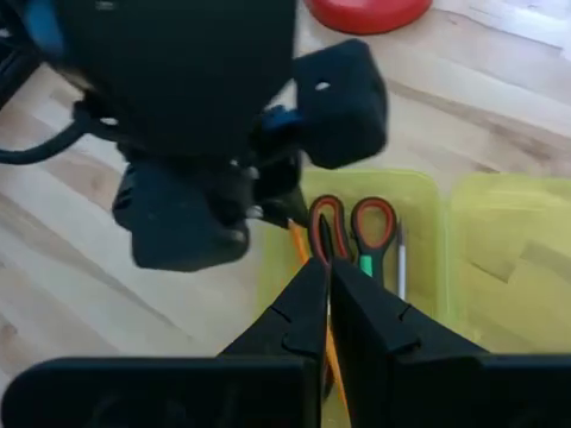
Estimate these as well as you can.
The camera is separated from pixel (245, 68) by 0.12 m.
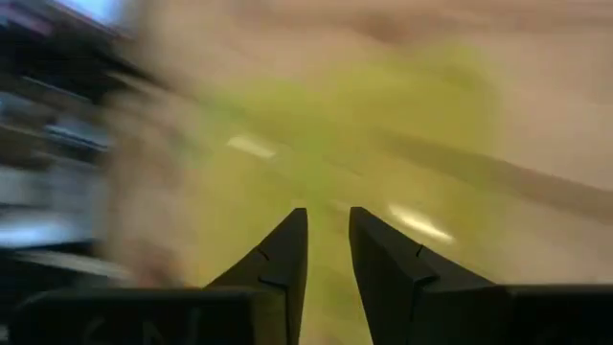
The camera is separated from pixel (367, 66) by 0.25 m.
